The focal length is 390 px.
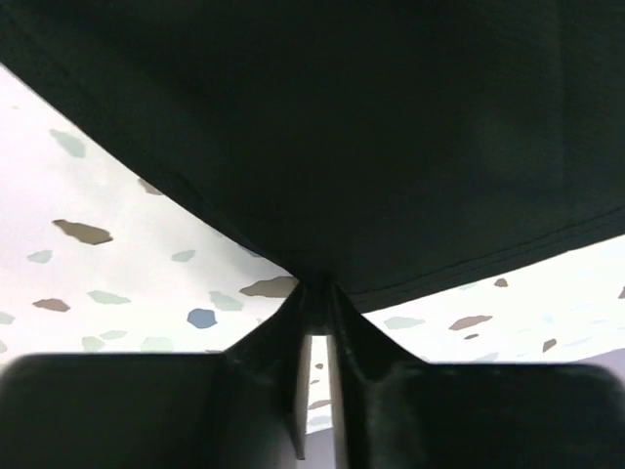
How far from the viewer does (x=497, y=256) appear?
14.9 centimetres

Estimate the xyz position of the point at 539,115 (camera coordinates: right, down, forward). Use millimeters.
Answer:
(61, -35, 106)

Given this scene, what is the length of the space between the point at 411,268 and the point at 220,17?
106mm

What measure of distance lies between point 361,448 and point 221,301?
9.8 centimetres

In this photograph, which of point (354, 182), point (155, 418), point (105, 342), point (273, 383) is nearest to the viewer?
point (155, 418)

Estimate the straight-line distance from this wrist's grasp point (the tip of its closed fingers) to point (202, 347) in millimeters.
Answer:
66

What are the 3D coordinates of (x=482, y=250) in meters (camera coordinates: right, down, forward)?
(0.062, 0.004, 0.146)

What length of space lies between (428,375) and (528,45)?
0.090 m

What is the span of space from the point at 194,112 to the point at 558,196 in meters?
0.120

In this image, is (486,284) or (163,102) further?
(486,284)

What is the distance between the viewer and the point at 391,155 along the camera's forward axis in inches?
4.33

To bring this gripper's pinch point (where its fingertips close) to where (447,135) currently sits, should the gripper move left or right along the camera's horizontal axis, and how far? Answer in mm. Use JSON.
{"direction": "right", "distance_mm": 37}

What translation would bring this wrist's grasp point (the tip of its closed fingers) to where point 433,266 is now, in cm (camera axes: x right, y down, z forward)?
(4.5, -0.8, 0.0)

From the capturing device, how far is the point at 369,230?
131 mm

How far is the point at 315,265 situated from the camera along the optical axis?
0.464 ft

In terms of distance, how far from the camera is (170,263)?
0.421ft

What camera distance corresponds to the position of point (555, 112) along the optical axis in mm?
107

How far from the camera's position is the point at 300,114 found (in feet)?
0.318

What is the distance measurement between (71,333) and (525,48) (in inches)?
7.18

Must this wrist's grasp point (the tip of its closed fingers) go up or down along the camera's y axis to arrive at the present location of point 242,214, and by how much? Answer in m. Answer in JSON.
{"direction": "up", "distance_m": 0.026}

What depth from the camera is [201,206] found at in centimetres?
11.3

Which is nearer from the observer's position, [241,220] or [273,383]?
[273,383]

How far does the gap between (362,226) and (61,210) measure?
0.090 meters

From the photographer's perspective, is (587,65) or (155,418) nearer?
(155,418)

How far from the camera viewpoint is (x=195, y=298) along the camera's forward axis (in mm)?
146

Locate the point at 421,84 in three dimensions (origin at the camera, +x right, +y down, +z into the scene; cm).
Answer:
(2.5, -3.9, 9.4)

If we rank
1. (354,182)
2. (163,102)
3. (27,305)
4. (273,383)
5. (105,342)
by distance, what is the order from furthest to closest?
(105,342)
(27,305)
(354,182)
(163,102)
(273,383)
